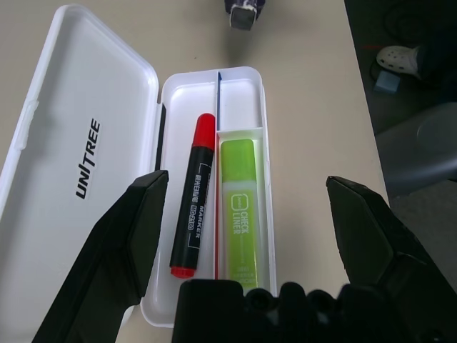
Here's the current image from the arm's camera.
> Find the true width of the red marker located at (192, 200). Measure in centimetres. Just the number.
1.8
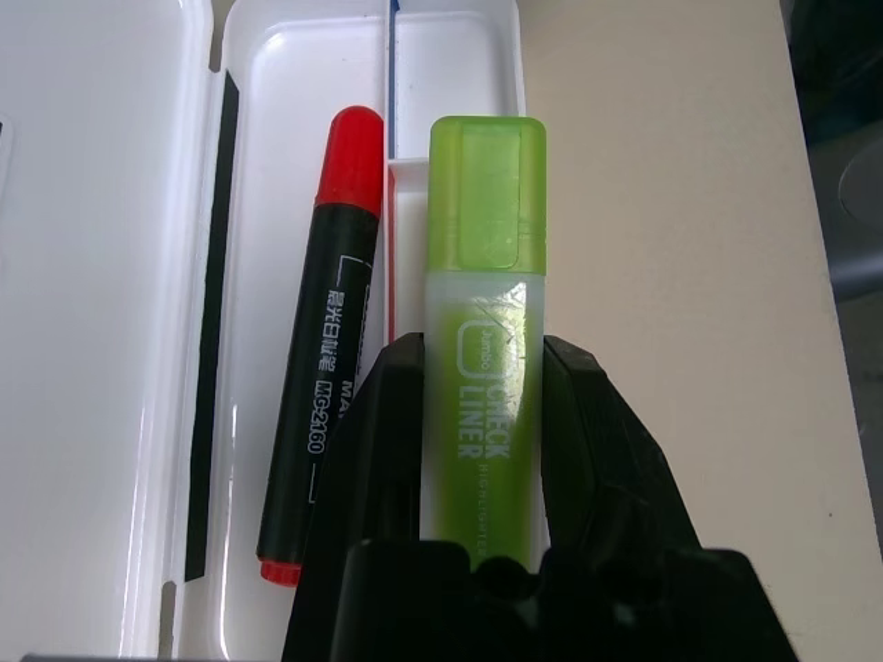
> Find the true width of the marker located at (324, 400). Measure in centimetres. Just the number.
1.8
